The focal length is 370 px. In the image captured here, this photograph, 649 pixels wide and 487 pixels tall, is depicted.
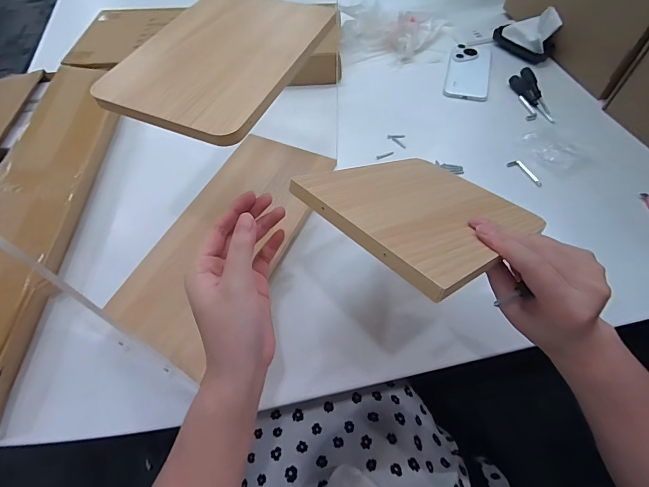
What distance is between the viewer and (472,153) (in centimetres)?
58.6

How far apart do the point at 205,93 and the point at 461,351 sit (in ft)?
1.240

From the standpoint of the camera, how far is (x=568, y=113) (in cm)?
63.9

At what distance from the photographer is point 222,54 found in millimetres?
331

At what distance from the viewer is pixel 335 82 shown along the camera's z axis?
681 millimetres

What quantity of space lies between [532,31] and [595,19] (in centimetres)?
10.8

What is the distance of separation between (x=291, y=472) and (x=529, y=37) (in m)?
0.868

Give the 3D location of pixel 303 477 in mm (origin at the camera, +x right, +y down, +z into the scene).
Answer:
(-29, 302, 497)

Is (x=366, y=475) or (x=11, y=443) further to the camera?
(x=366, y=475)

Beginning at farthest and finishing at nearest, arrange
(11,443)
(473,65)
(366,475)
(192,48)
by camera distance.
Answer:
(473,65) > (366,475) > (11,443) > (192,48)

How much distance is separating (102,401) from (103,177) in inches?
13.58

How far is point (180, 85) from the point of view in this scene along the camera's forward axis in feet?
1.011

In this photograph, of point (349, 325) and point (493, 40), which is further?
point (493, 40)

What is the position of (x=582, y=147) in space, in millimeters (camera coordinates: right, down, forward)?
(404, -152, 589)

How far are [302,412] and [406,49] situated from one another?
2.251ft

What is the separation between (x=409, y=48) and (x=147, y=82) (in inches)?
23.04

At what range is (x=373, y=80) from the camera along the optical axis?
27.60 inches

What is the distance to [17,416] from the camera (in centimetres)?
39.2

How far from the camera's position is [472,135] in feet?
1.984

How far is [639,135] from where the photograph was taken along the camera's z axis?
0.652 meters

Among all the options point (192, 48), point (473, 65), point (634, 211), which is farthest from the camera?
point (473, 65)

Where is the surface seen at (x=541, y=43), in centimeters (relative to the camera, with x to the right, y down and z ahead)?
(41.9, -38.8, 70.7)

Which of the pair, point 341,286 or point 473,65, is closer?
point 341,286
